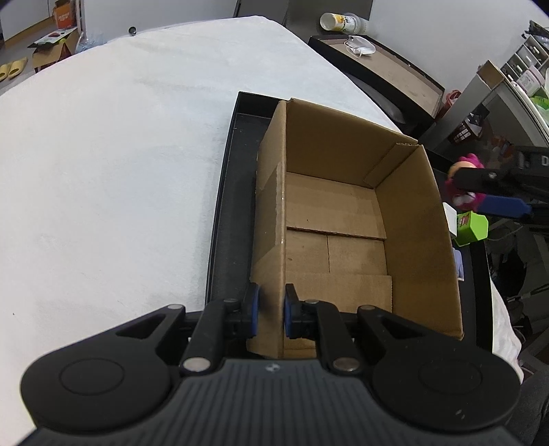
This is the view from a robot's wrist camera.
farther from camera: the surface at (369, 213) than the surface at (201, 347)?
yes
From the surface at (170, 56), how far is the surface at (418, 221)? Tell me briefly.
About 44.6 cm.
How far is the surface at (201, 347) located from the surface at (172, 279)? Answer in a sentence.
They're about 15.7 cm apart.
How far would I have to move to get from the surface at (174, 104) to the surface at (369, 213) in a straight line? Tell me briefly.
Looks like 28.3 cm.
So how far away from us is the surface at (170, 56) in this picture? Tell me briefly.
33.9 cm, roughly.
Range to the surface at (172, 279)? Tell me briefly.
Roughly 20.9 cm from the viewpoint.
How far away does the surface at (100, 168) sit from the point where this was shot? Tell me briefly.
Maybe 23.0 cm.
